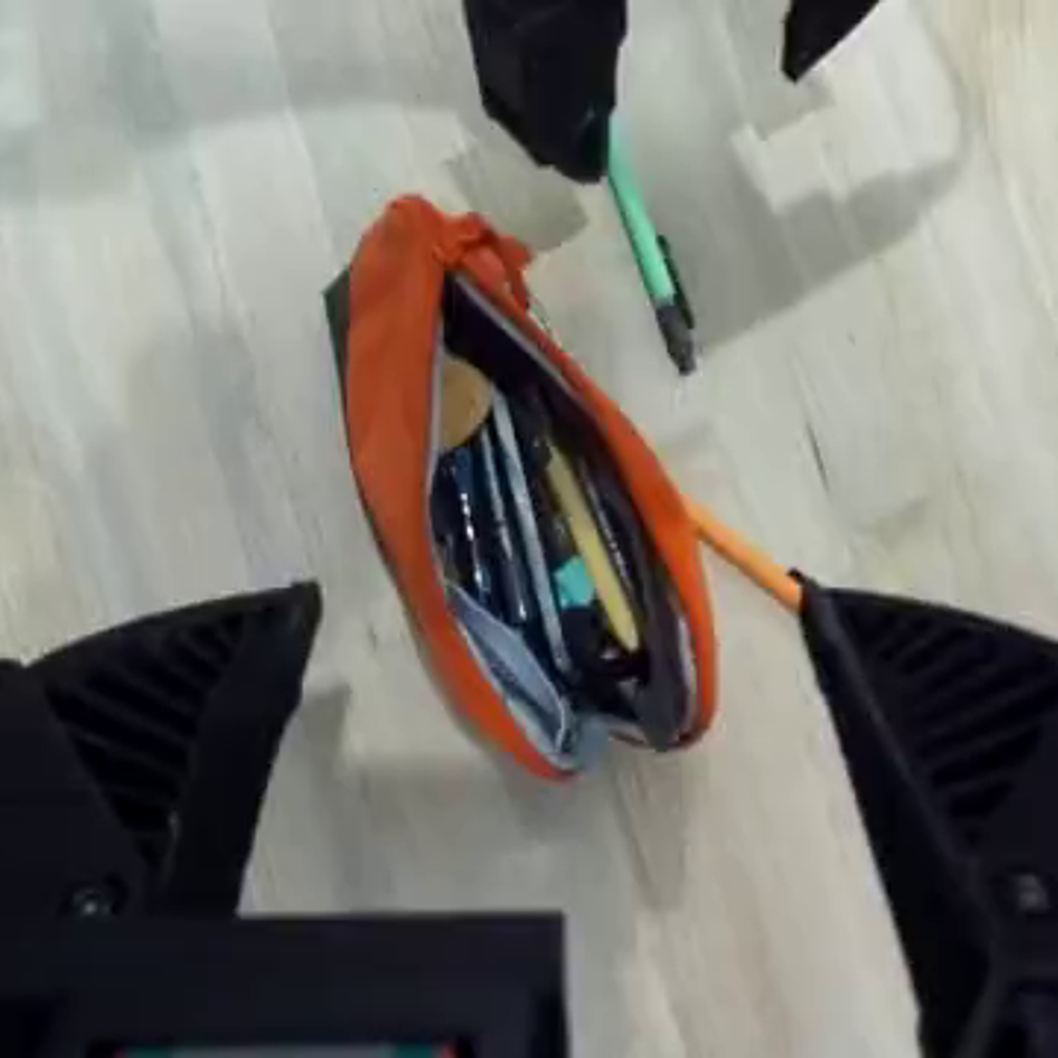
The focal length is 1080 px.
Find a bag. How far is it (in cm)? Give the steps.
Location: (542, 512)
Endpoints: (400, 201), (619, 737)
Size in pixels = sqrt((619 - 400)^2 + (737 - 201)^2) = 579 px
Physical size: about 21.9 cm
Depth = focal length * physical size / size in pixels = 1080 * 21.9 / 579 = 40.8 cm
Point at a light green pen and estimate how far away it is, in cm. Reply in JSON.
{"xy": [645, 245], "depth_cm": 47.1}
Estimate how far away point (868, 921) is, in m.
0.46
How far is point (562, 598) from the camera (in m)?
0.42
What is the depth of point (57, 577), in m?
0.41
